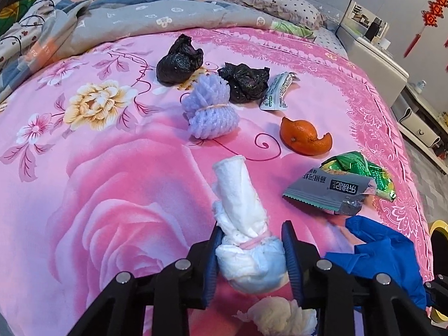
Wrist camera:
### I need the black bags located at column 244, row 81 at the wrappers. Do I move it left or right in the picture?
right

### Taking the white wad as the reference point, is the wrappers to the right or to the left in the picture?
right

### What is the camera-frame offset (left/right, up/down, forward/back) of the black bags located at column 244, row 81 relative to the orange peel located at column 303, row 136? Answer in cm.
left: 7.4 cm; up: 8.0 cm; forward: 1.7 cm

### Along the camera's depth axis, is the wrappers closer or farther than the white wad?
farther

